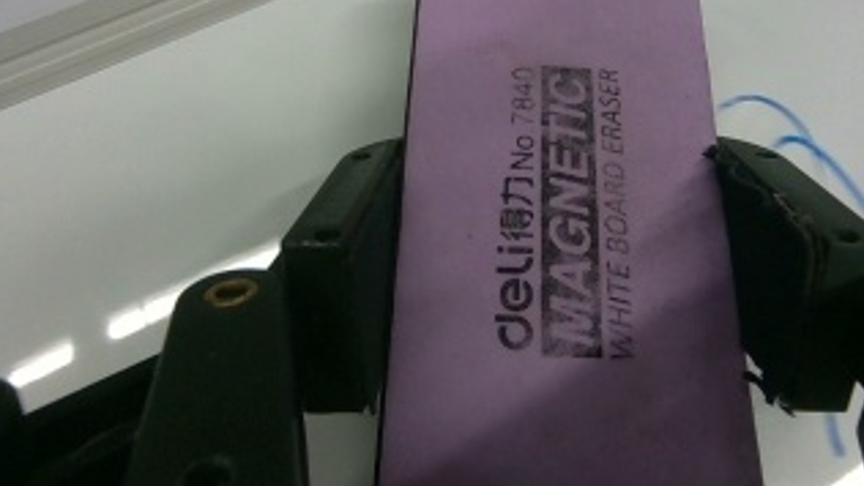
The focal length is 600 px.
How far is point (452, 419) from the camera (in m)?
0.073
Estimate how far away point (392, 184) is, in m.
0.083
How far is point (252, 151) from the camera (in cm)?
12.2
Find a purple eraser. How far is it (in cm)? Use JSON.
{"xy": [567, 386], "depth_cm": 7.5}
